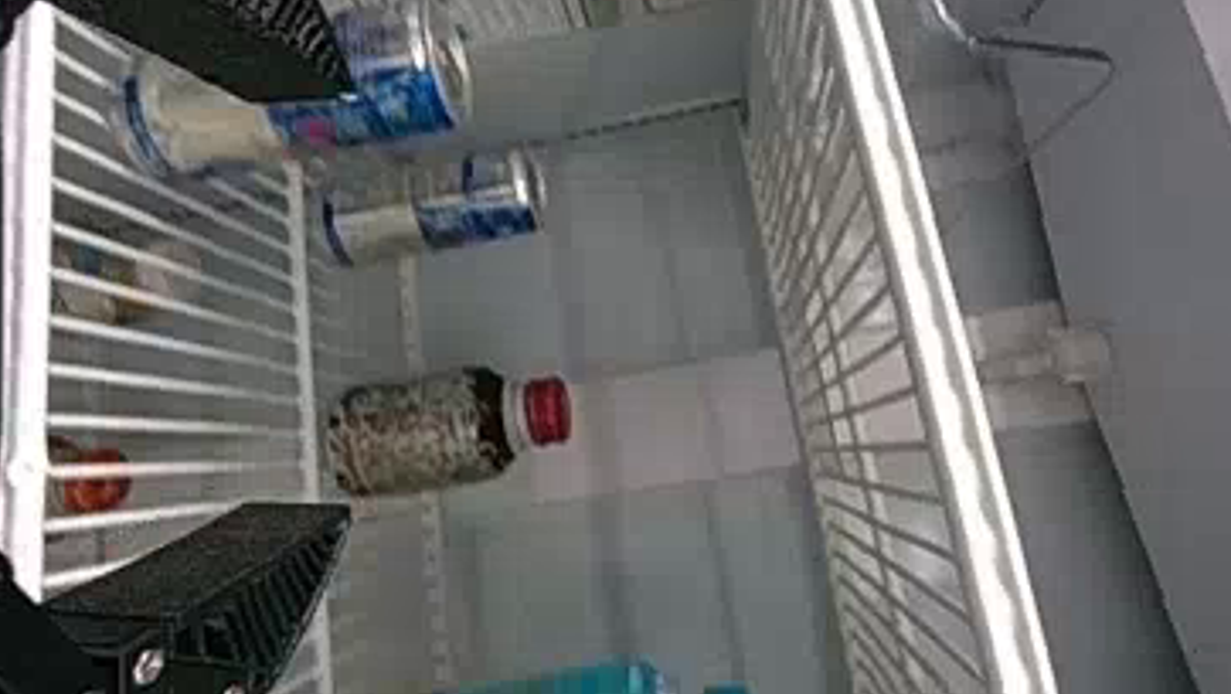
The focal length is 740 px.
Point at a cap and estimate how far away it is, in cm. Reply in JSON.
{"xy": [545, 392], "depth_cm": 40.1}
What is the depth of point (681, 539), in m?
0.54
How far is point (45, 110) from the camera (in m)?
0.26
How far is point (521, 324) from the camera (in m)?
0.58
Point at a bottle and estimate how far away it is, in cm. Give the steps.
Pixel: (436, 430)
Endpoints: (328, 450), (569, 408)
Size in the image = sqrt((569 - 328)^2 + (450 - 408)^2) = 245 px
Real size ≈ 13.1 cm
Depth = focal length * real size / size in the image = 740 * 13.1 / 245 = 39.6 cm
